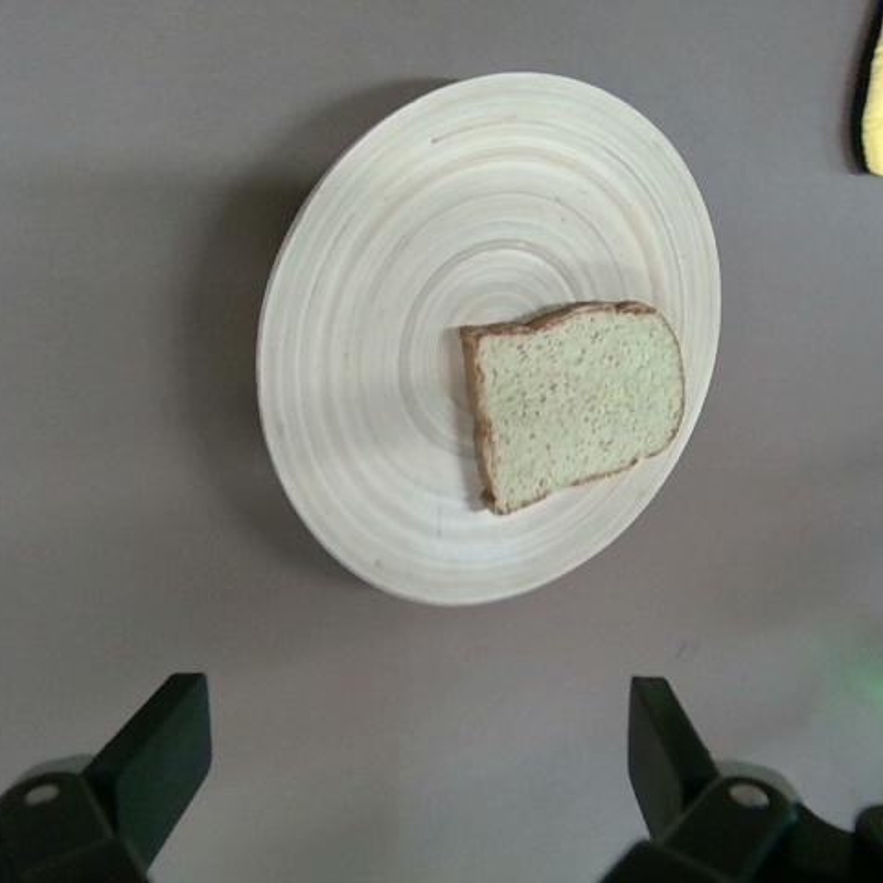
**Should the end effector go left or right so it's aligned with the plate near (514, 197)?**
My answer: right.

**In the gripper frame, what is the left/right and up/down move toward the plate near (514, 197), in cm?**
To line the gripper up with the plate near (514, 197) in its own frame, it should move 3.8 centimeters to the right and 18.0 centimeters up.

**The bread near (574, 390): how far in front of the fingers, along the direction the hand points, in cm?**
About 28.1 centimeters along the axis.

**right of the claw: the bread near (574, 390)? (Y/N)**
Y

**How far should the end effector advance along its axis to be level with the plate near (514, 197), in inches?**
9.6 inches ahead.

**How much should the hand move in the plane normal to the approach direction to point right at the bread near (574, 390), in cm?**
The gripper should go 7.8 centimeters to the right and 7.4 centimeters up.

